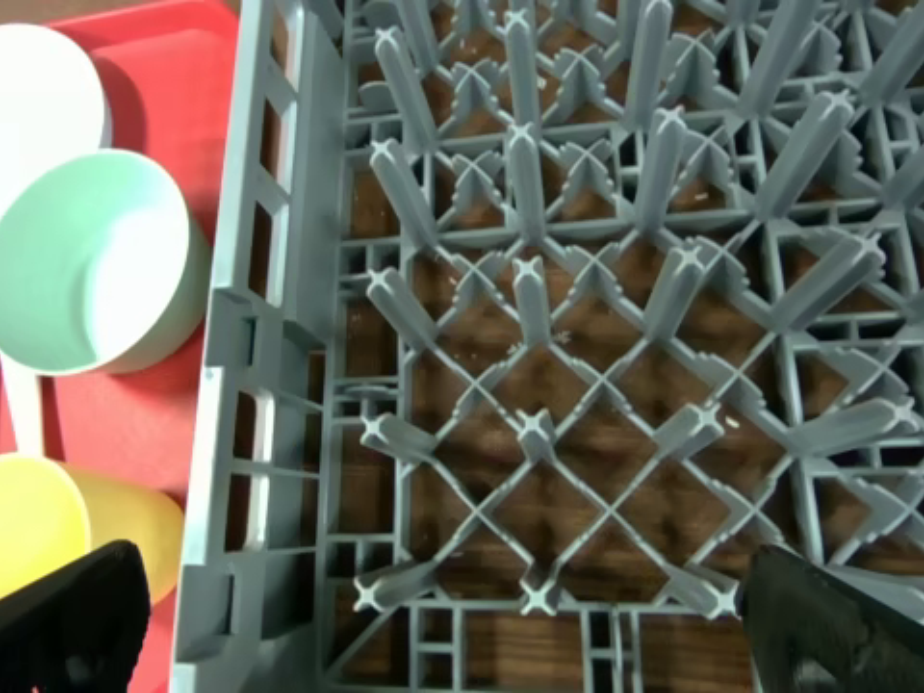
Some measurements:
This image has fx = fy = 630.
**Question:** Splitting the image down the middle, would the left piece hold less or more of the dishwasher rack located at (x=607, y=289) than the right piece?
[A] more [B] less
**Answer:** [B]

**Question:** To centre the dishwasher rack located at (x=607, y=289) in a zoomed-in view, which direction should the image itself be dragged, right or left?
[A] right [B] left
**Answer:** [B]

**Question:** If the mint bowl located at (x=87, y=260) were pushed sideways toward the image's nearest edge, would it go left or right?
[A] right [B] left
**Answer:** [B]

